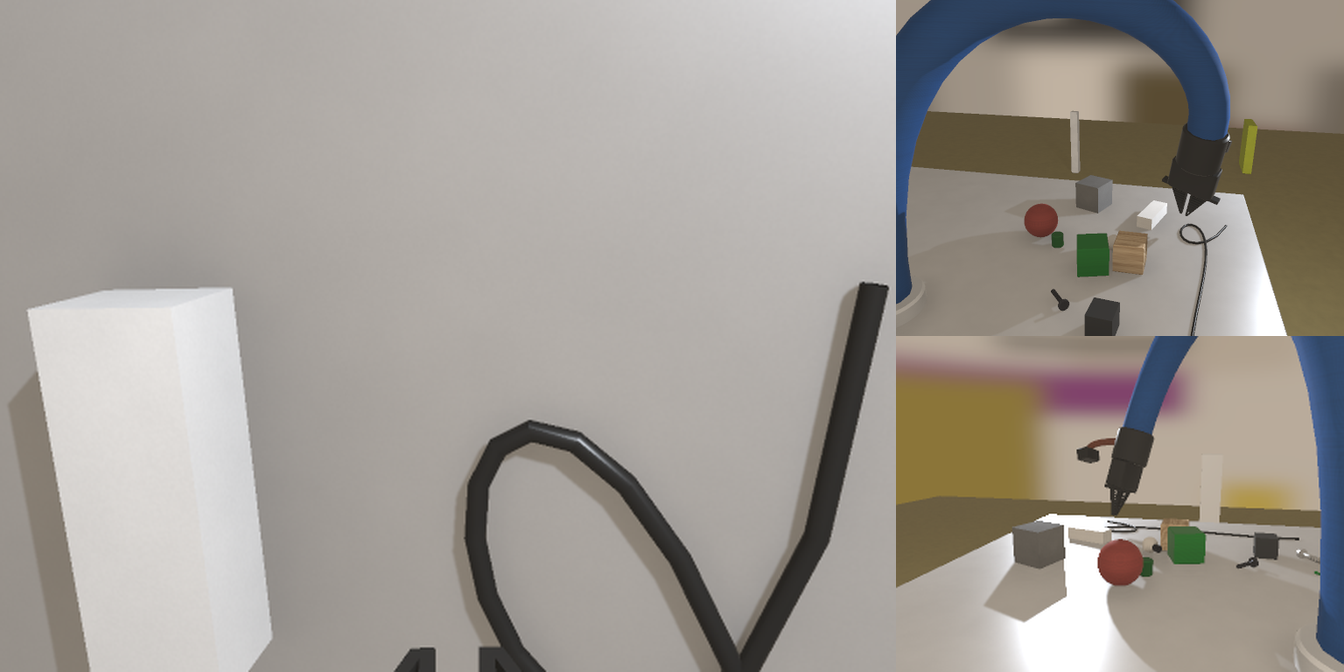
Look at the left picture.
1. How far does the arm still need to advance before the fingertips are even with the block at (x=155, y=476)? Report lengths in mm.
28
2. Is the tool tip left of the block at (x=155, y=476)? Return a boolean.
False
